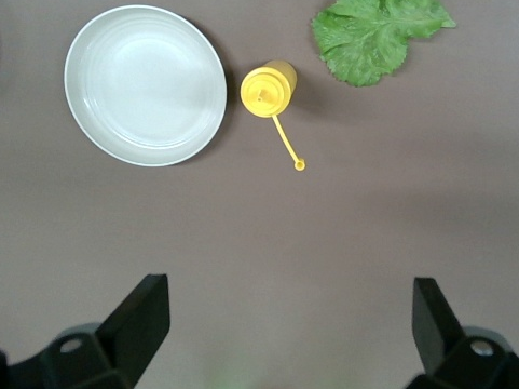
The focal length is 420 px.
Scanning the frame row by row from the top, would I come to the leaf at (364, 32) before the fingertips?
Yes
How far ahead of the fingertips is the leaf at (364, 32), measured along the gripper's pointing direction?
Roughly 36.2 cm
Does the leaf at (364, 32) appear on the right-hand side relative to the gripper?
Yes
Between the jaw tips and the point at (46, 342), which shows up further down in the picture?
The point at (46, 342)
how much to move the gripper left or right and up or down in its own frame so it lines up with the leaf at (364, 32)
6.5 cm right and 14.2 cm up
